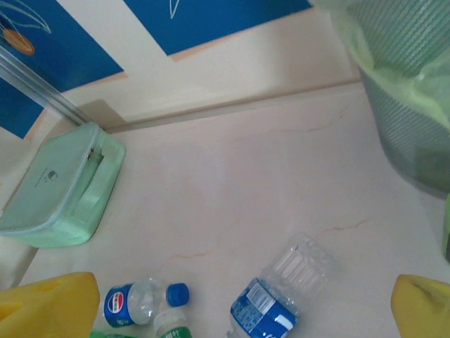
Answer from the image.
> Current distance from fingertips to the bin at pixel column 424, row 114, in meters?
0.196
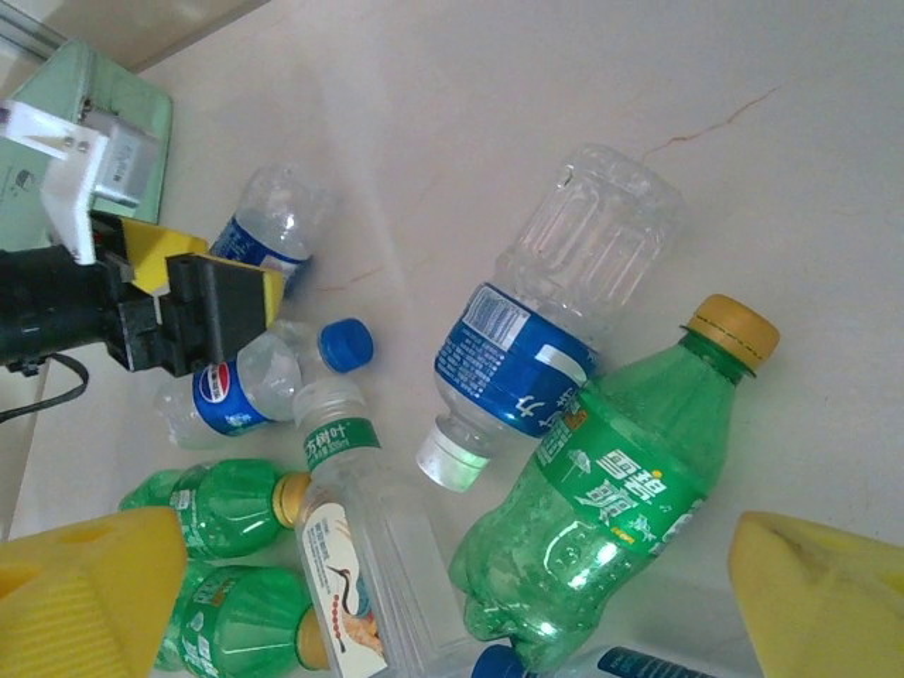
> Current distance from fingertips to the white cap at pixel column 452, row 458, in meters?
0.154
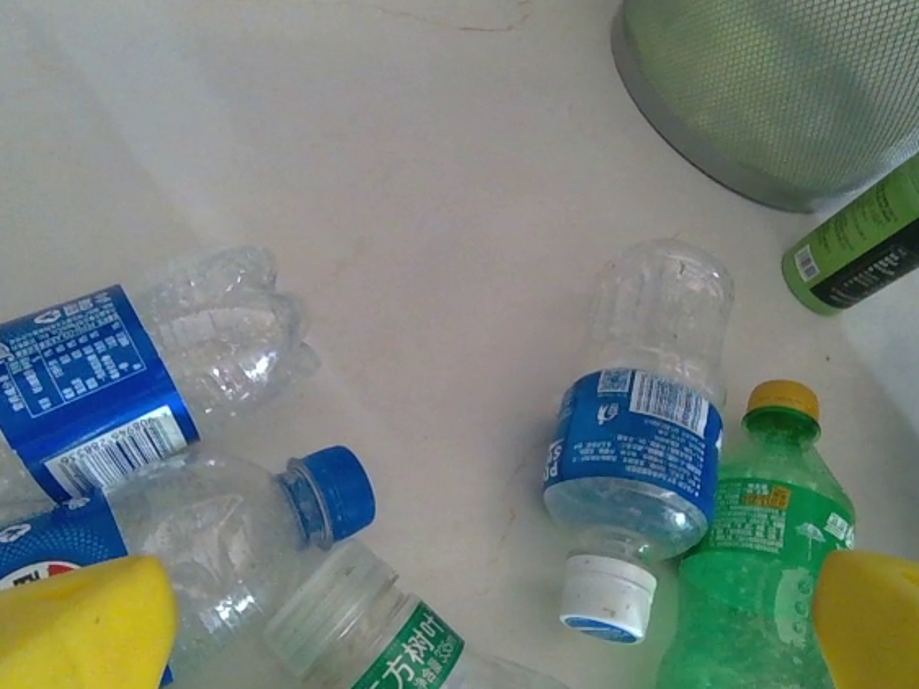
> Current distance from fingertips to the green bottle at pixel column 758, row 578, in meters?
0.168
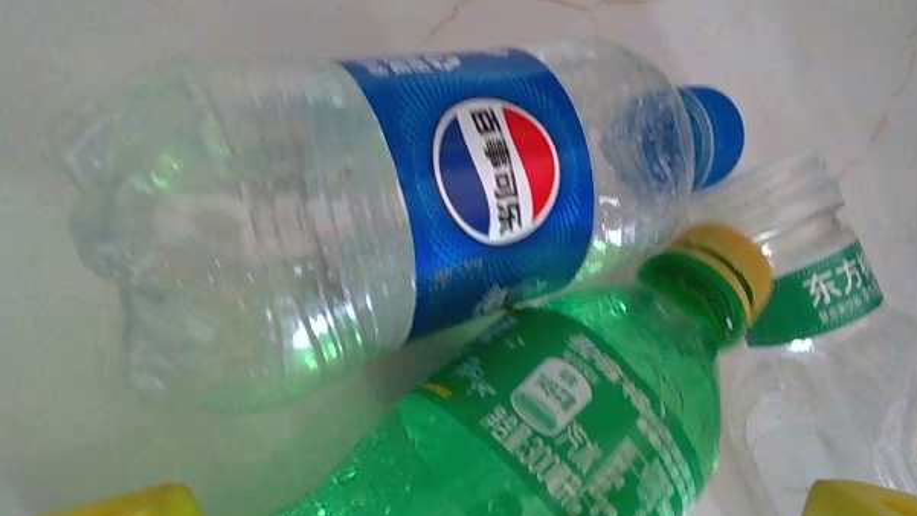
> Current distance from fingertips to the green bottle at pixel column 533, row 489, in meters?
0.009
